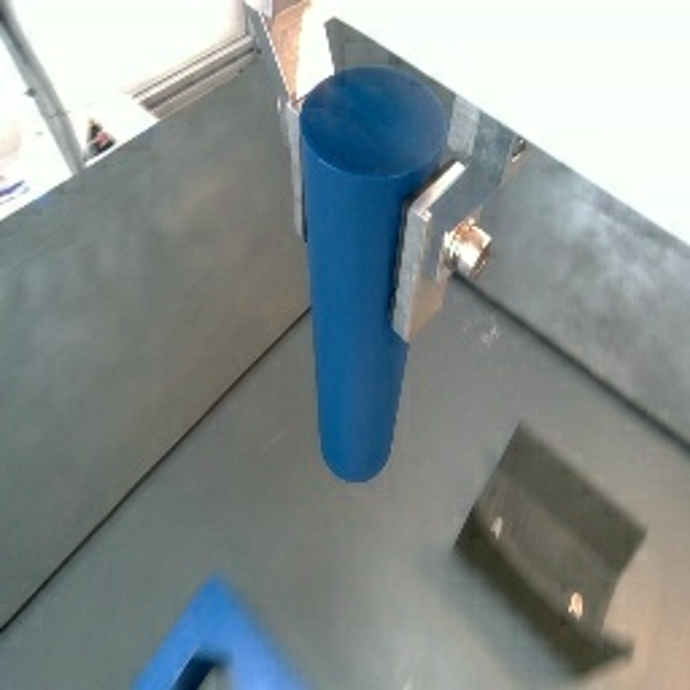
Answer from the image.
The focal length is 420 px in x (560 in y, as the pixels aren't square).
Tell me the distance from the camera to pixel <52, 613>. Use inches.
roughly 14.0 in
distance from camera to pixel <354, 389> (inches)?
roughly 7.0 in
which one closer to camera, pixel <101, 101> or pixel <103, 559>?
pixel <103, 559>
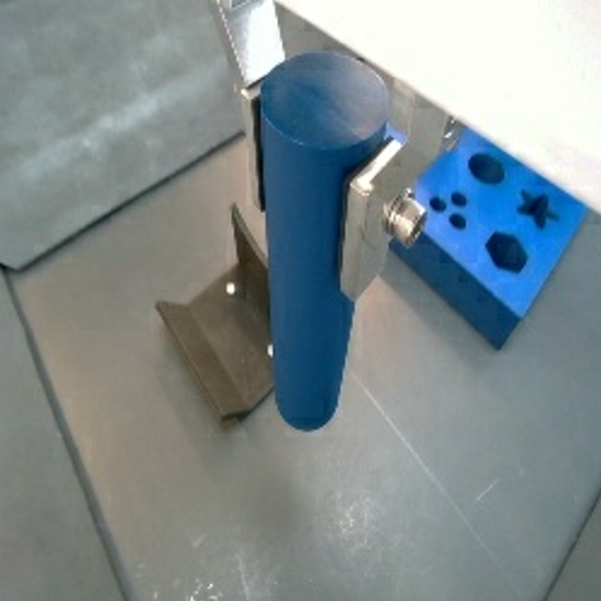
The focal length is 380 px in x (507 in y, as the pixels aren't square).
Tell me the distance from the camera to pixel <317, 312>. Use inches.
roughly 5.9 in
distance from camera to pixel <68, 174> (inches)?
roughly 17.9 in
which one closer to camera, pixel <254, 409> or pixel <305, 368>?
pixel <305, 368>
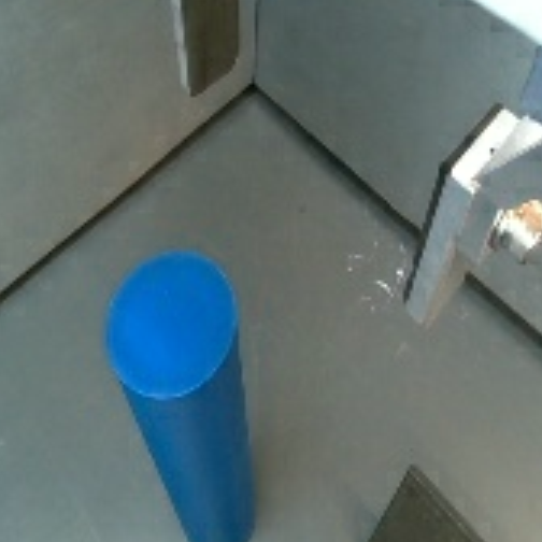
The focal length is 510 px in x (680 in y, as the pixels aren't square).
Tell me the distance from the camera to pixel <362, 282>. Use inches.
roughly 13.6 in
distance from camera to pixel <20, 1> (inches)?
roughly 13.2 in
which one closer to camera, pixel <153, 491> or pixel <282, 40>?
pixel <153, 491>
